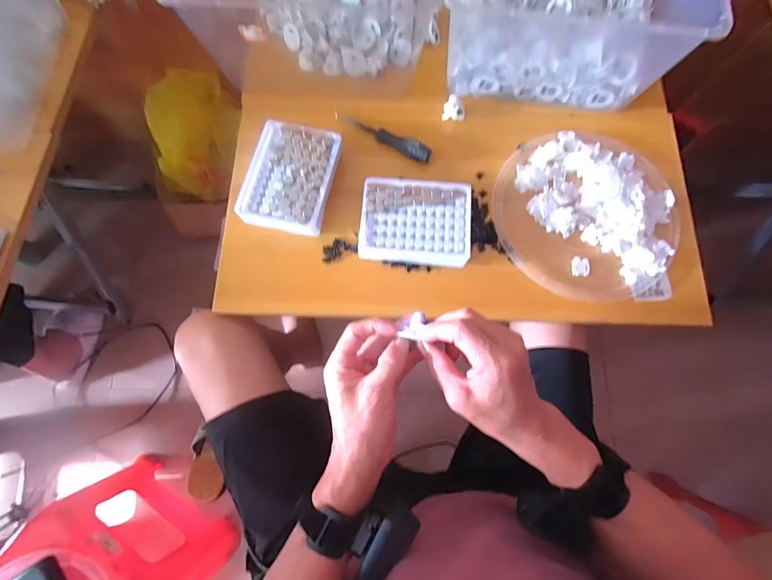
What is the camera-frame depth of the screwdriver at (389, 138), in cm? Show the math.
Edge pixels: (347, 118), (429, 160)
True size across the view ≈ 12.2 cm
Size in the image = √((429 - 347)² + (160 - 118)²) = 92 px
Focal length ≈ 380 px
Depth = focal length × true size / size in the image = 380 × 12.2 / 92 = 50.4 cm
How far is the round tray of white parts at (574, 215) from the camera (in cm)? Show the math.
Edge pixels: (492, 215), (679, 215)
True size across the view ≈ 24.0 cm
Size in the image = 679 - 492 = 187 px
Depth = focal length × true size / size in the image = 380 × 24.0 / 187 = 48.8 cm
